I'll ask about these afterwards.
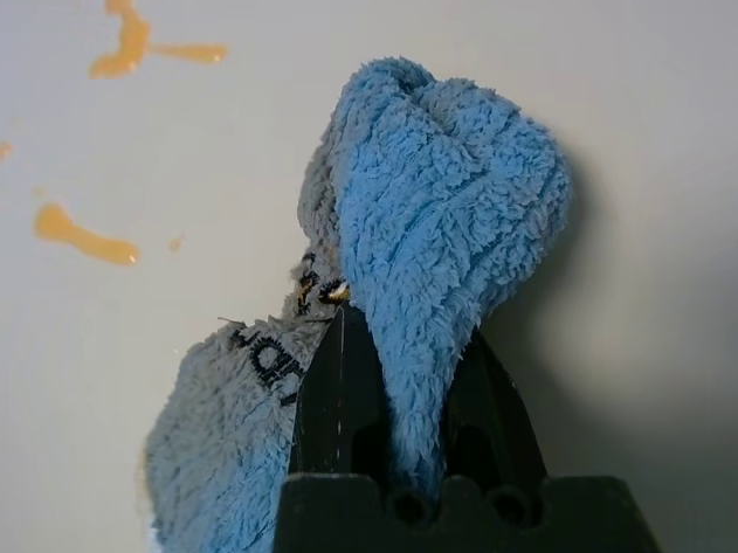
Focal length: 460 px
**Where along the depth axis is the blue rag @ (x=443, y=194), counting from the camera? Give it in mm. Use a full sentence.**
The depth at the blue rag @ (x=443, y=194) is 89 mm.

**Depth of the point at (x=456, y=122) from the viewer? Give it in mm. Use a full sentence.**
Relative to the camera, the point at (x=456, y=122) sits at a depth of 100 mm.

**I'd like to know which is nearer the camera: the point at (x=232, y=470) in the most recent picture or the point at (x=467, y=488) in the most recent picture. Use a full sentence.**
The point at (x=232, y=470) in the most recent picture and the point at (x=467, y=488) in the most recent picture differ in depth, and the closer of them is the point at (x=467, y=488) in the most recent picture.

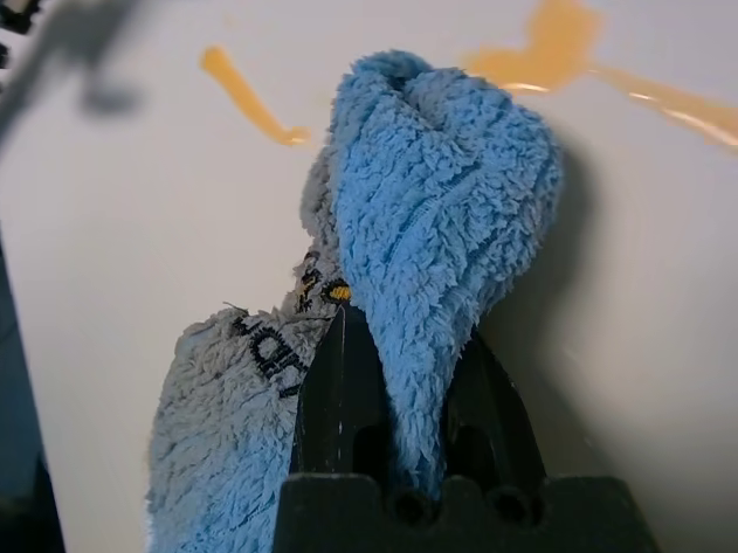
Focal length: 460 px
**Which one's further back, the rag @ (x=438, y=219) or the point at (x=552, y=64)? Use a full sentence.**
Ranking the rag @ (x=438, y=219) and the point at (x=552, y=64) by depth, the farther comes out as the point at (x=552, y=64).

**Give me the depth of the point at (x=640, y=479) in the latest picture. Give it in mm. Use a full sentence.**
Seen from the camera, the point at (x=640, y=479) in the latest picture lies at a depth of 95 mm.

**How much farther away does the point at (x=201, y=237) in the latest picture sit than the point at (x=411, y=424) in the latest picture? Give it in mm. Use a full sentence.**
Relative to the point at (x=411, y=424) in the latest picture, the point at (x=201, y=237) in the latest picture is further back by 119 mm.

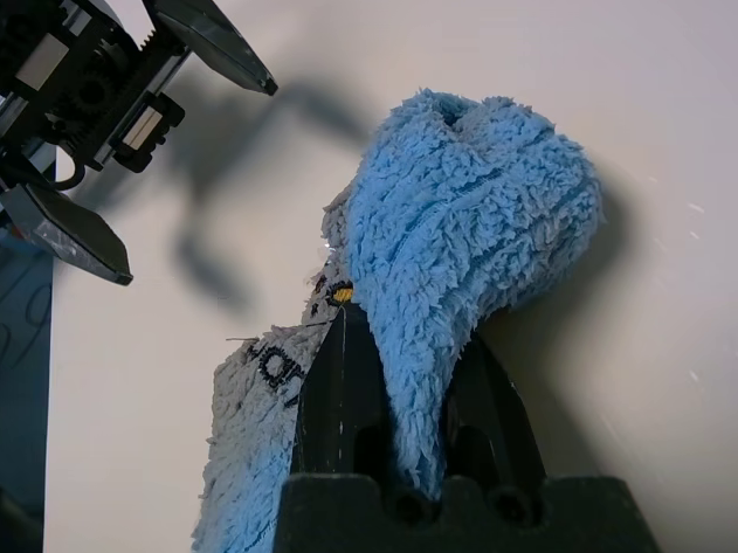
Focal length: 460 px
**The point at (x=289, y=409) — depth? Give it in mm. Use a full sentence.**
Along the camera's viewing axis, the point at (x=289, y=409) is 104 mm out.

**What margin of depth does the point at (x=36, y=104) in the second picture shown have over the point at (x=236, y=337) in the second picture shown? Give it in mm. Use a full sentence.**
Subtracting the depth of the point at (x=236, y=337) in the second picture shown from that of the point at (x=36, y=104) in the second picture shown gives 218 mm.

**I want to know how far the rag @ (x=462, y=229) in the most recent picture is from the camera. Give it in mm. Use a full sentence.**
Seen from the camera, the rag @ (x=462, y=229) in the most recent picture lies at a depth of 92 mm.

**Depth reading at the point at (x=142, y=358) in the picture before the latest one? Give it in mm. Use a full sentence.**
Along the camera's viewing axis, the point at (x=142, y=358) in the picture before the latest one is 196 mm out.

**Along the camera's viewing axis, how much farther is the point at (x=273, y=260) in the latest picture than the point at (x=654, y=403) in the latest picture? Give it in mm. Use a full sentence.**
The additional distance from the camera to the point at (x=273, y=260) in the latest picture, beyond the point at (x=654, y=403) in the latest picture, is 82 mm.

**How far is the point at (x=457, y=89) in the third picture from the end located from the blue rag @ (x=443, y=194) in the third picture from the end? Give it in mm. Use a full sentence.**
The 3D distance between the point at (x=457, y=89) in the third picture from the end and the blue rag @ (x=443, y=194) in the third picture from the end comes to 30 mm.

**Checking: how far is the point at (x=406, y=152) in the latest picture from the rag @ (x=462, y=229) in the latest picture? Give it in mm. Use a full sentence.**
The estimated distance from the rag @ (x=462, y=229) in the latest picture to the point at (x=406, y=152) in the latest picture is 23 mm.

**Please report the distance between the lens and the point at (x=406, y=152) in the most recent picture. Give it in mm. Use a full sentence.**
The estimated depth of the point at (x=406, y=152) in the most recent picture from the camera is 102 mm.

